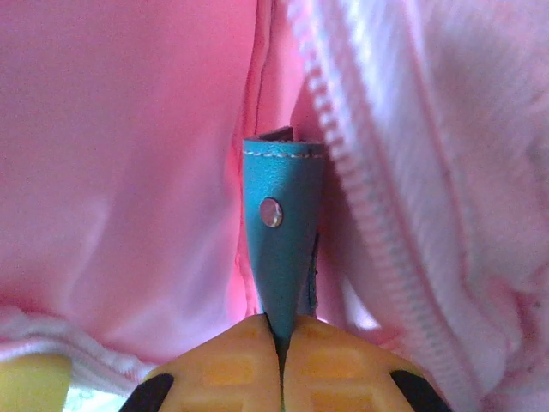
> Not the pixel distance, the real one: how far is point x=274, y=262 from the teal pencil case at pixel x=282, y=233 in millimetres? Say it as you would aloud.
eight millimetres
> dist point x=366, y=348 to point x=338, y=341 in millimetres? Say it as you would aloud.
seven millimetres
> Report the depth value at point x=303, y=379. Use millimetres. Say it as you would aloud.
sixty-one millimetres
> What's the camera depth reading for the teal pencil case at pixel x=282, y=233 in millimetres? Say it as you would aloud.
seventy-five millimetres
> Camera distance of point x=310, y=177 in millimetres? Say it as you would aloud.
seventy-three millimetres
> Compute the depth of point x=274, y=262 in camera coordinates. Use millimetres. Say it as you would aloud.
seventy-eight millimetres
